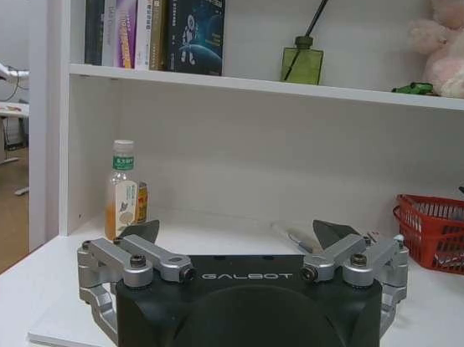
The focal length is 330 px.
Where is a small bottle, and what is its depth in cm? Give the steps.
Pixel: (306, 67)
Edge pixels: (283, 57), (321, 61)
Apparent span = √((321 − 283)² + (61 − 57)²) = 38 px
Physical span ≈ 8.2 cm
Distance = focal length × physical span / apparent span = 330 × 8.2 / 38 = 71.2 cm
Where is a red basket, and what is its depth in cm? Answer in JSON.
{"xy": [445, 240], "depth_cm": 62.1}
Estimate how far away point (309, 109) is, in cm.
77.9
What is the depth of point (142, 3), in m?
0.61
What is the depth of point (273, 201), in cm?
82.3
